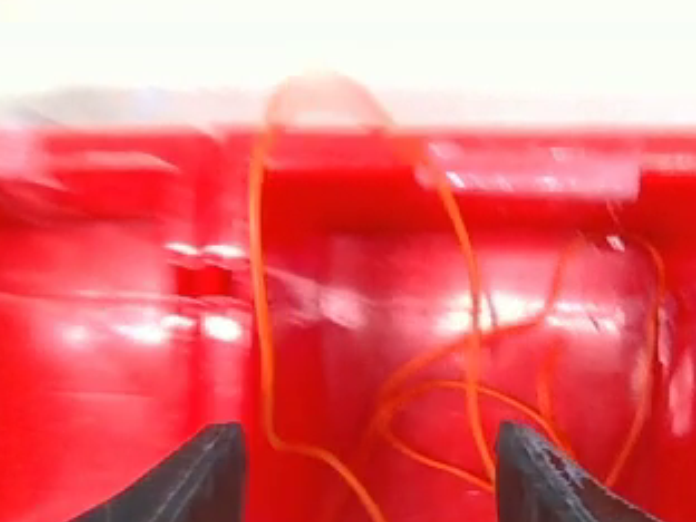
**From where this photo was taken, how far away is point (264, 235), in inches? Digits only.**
8.0

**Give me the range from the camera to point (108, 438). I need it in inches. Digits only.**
11.1

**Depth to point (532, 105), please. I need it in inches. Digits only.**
10.6

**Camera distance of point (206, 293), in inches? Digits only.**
7.8

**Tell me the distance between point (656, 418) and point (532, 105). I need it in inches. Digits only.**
3.9

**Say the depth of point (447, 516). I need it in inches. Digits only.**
10.1

